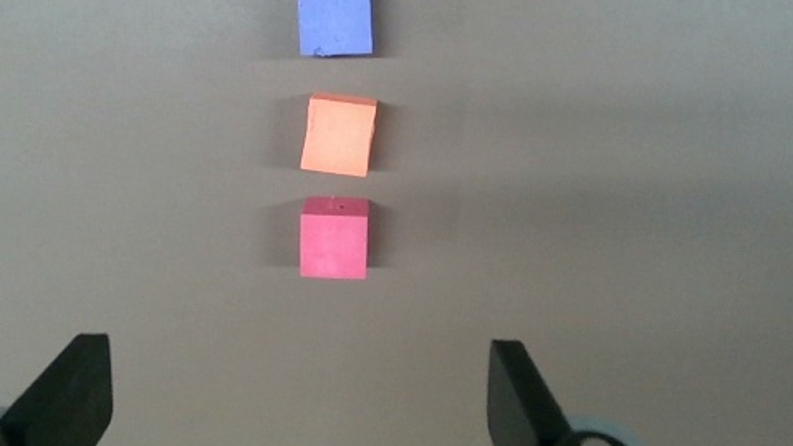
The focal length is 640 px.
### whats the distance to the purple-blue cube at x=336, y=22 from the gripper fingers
411 millimeters

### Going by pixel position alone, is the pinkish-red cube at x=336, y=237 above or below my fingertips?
above

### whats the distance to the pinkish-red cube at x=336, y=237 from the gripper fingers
412 millimeters

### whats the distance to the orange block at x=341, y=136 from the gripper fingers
400 millimeters

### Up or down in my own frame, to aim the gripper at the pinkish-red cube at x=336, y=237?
down

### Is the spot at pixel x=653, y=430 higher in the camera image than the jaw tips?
no

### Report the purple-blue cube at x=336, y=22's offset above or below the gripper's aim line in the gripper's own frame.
122 millimeters up

